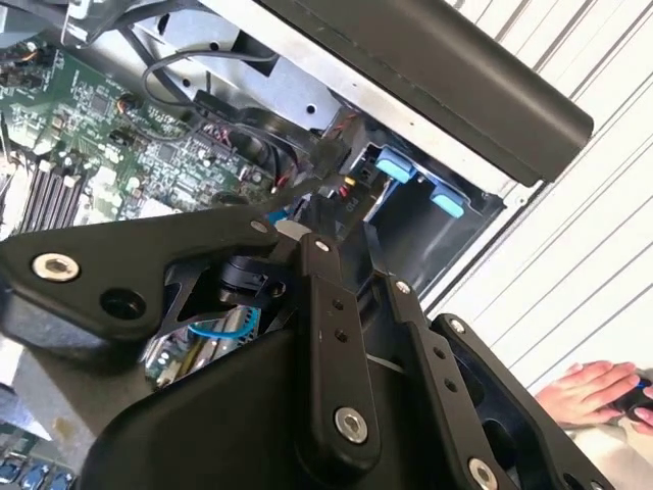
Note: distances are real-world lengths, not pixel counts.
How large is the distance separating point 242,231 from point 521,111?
12.5 cm

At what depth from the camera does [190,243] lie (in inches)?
3.55

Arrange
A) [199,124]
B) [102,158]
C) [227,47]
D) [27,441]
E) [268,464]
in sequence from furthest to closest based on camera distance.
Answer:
[27,441] → [102,158] → [199,124] → [227,47] → [268,464]

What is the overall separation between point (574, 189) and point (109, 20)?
0.354m

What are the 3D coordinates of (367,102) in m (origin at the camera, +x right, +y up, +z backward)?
(0.017, 0.056, -0.161)

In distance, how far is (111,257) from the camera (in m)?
0.075

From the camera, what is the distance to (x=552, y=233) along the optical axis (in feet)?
1.183

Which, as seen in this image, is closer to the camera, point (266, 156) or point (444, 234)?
point (444, 234)

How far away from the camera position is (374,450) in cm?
6.3

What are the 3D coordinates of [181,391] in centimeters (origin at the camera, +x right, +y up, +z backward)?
(-2.3, -2.4, -6.5)

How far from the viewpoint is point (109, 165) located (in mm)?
332

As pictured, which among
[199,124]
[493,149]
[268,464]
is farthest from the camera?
[199,124]

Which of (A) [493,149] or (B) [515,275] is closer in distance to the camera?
(A) [493,149]

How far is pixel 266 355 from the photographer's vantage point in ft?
0.263

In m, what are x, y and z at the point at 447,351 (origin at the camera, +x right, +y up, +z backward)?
(0.029, -0.026, -0.097)

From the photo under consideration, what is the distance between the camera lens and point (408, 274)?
245 millimetres

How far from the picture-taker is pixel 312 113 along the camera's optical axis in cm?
23.2

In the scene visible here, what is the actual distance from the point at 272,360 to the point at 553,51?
1.061 feet

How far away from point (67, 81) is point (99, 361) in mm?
319

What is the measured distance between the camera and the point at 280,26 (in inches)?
5.85

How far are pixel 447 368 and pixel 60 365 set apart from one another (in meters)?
0.075

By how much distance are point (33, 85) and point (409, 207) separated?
29.8 centimetres

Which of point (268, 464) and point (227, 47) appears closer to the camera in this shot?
point (268, 464)
